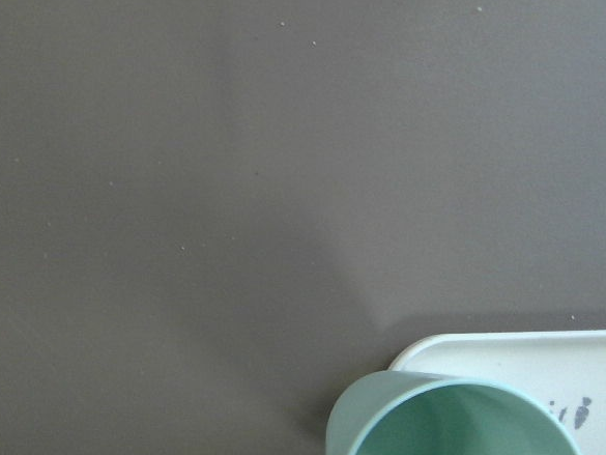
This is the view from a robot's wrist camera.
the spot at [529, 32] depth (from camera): 25.2 centimetres
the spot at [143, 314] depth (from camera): 22.0 centimetres
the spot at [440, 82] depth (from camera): 24.4 centimetres
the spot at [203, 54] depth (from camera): 22.7 centimetres
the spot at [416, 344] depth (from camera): 23.6 centimetres
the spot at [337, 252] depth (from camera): 23.4 centimetres
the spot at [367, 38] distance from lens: 23.9 centimetres
